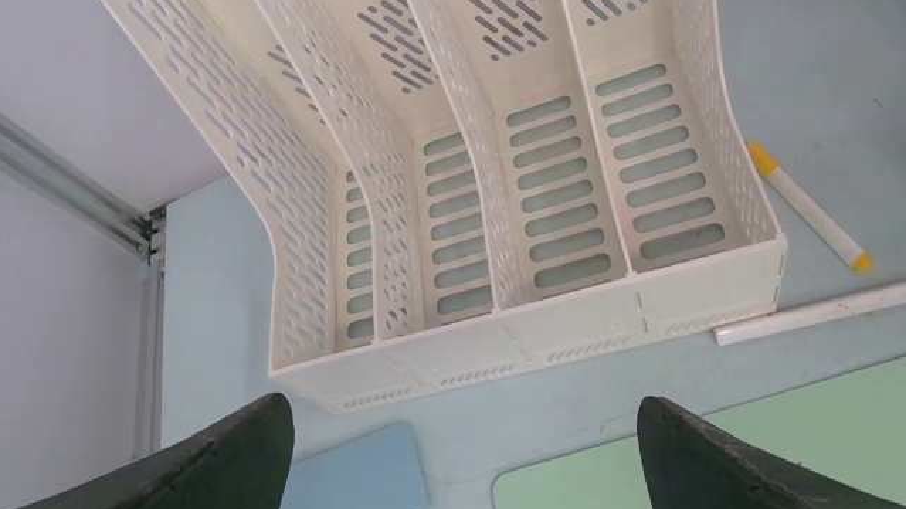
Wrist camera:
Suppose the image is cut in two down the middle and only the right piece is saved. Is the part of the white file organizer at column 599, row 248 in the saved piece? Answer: Yes.
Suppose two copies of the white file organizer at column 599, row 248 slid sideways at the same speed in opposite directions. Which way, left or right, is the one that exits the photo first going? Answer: Right.
